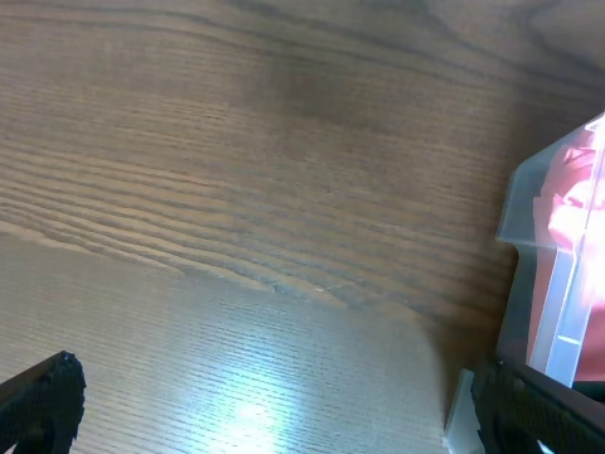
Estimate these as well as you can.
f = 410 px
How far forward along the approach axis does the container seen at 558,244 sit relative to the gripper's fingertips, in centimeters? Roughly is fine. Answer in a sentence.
Counting only the direction the gripper points, the container seen at 558,244 is ahead of the jaw tips by 10 centimeters.
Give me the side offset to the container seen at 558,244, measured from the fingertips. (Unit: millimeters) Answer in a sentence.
The lateral move that lines the hand up with the container seen at 558,244 is 141 millimeters right.
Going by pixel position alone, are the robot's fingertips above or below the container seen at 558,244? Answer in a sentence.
The robot's fingertips appear below the container seen at 558,244 in the picture.
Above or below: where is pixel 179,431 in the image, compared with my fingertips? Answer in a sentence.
Pixel 179,431 appears below the fingertips in the image.
